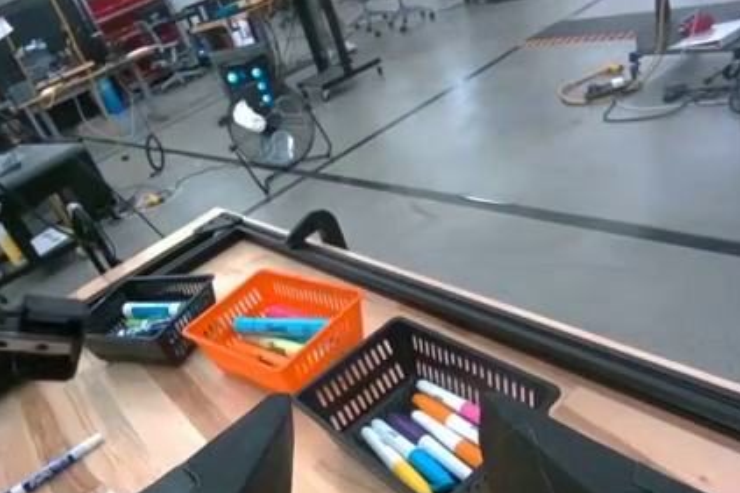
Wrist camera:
Q1. For the fingers to point straight at the purple marker at pixel (402, 423), how much horizontal and vertical travel is needed?
Options: 1.6 inches to the left, 6.6 inches up | 1.6 inches to the left, 6.6 inches down | 1.6 inches to the right, 6.6 inches down | 1.6 inches to the right, 6.6 inches up
A1. 1.6 inches to the right, 6.6 inches down

Q2. What advance is still needed to bring the fingertips level with the purple marker at pixel (402, 423)?
Options: 10.6 inches | 18.4 inches | 6.2 inches
A2. 10.6 inches

